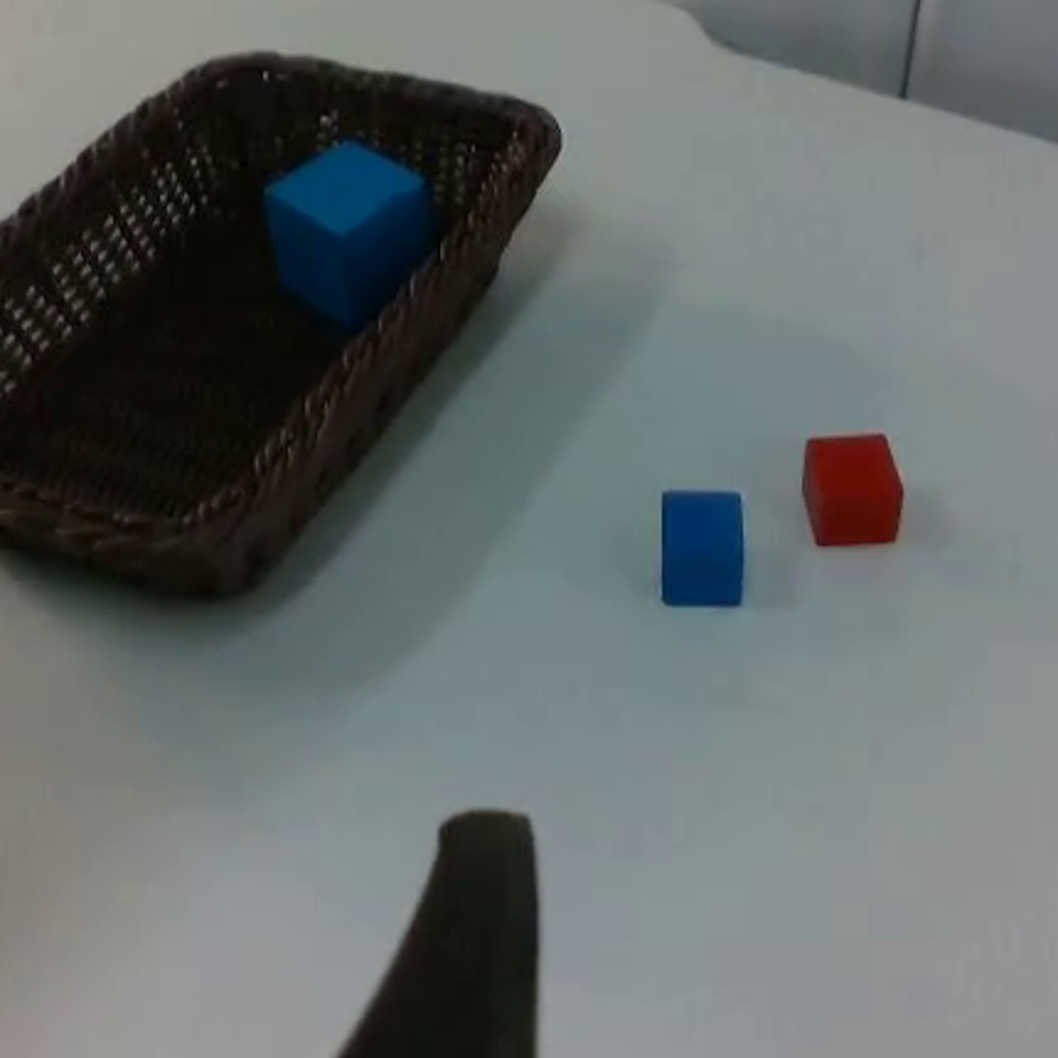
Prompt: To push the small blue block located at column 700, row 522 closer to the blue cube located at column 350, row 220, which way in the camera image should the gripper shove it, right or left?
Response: left

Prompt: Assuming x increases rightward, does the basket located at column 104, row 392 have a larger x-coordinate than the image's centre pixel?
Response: no

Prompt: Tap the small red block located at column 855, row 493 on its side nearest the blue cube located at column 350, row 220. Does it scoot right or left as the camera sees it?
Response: right

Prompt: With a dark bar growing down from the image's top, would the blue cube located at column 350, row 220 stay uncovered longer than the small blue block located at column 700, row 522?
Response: no

